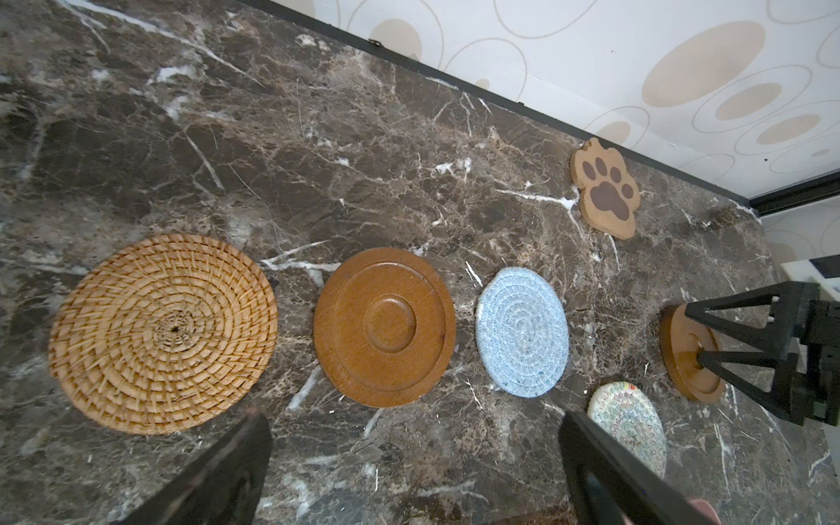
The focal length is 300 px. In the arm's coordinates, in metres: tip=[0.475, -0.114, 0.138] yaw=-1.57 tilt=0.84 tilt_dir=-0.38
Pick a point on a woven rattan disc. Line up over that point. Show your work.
Woven rattan disc: at (164, 334)
Spot straight below the gripper: (347, 396)
Gap right in the image ≈ -0.107 m
Gap up in the image ≈ 0.036 m
Image right, in the arm's axes = (cos(yaw), sin(yaw)) = (cos(-1.57), sin(-1.57)) = (0.001, -1.000)
Image up, in the arm's axes = (-sin(yaw), cos(yaw)) = (1.000, 0.001)
Move = gap right × image right + gap up × image up = -0.107 × (0.001, -1.000) + 0.036 × (1.000, 0.001) = (0.036, 0.107) m
New position = tip + move = (0.475, -0.114) + (0.036, 0.107) = (0.511, -0.007) m
Length of the move = √(0.036² + 0.107²) = 0.113 m
Lined up already (within 0.02 m)? 0.113 ≥ 0.02, so no
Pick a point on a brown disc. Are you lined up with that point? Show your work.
Brown disc: at (383, 310)
Spot straight below the gripper: (347, 396)
Gap right in the image ≈ 0.024 m
Gap up in the image ≈ 0.055 m
Image right, in the arm's axes = (cos(yaw), sin(yaw)) = (cos(-1.57), sin(-1.57)) = (0.001, -1.000)
Image up, in the arm's axes = (-sin(yaw), cos(yaw)) = (1.000, 0.001)
Move = gap right × image right + gap up × image up = 0.024 × (0.001, -1.000) + 0.055 × (1.000, 0.001) = (0.055, -0.024) m
New position = tip + move = (0.475, -0.114) + (0.055, -0.024) = (0.530, -0.138) m
Length of the move = √(0.055² + (-0.024)²) = 0.060 m
Lined up (within 0.02 m)? 0.060 ≥ 0.02, so no
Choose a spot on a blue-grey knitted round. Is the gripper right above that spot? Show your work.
Blue-grey knitted round: at (520, 316)
Spot straight below the gripper: (347, 396)
Gap right in the image ≈ 0.155 m
Gap up in the image ≈ 0.057 m
Image right, in the arm's axes = (cos(yaw), sin(yaw)) = (cos(-1.57), sin(-1.57)) = (0.001, -1.000)
Image up, in the arm's axes = (-sin(yaw), cos(yaw)) = (1.000, 0.001)
Move = gap right × image right + gap up × image up = 0.155 × (0.001, -1.000) + 0.057 × (1.000, 0.001) = (0.057, -0.155) m
New position = tip + move = (0.475, -0.114) + (0.057, -0.155) = (0.532, -0.269) m
Length of the move = √(0.057² + (-0.155)²) = 0.165 m
Lined up (within 0.02 m)? 0.165 ≥ 0.02, so no
